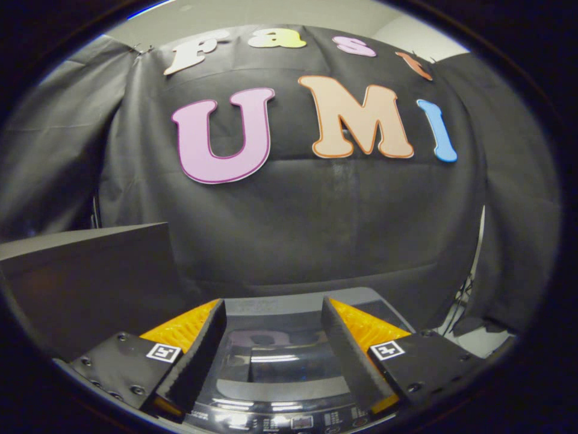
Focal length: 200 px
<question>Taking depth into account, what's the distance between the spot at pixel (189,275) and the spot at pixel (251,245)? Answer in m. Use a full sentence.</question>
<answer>The spot at pixel (189,275) and the spot at pixel (251,245) sit about 0.131 metres from each other.</answer>
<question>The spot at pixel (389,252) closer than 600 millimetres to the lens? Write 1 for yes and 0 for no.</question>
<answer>1</answer>
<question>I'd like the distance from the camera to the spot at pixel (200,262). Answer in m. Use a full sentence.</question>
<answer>Measured from the camera, the spot at pixel (200,262) is 0.301 metres away.</answer>
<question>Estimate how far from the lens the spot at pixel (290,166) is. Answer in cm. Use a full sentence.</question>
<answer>Looking through the camera, the spot at pixel (290,166) is about 30.1 centimetres away.</answer>
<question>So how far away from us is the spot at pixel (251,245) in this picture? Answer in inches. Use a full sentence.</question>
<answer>The z-distance from the camera to the spot at pixel (251,245) is 12.0 inches.</answer>
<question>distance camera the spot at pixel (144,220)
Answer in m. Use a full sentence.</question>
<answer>In camera coordinates, the spot at pixel (144,220) has a depth of 0.298 metres.</answer>
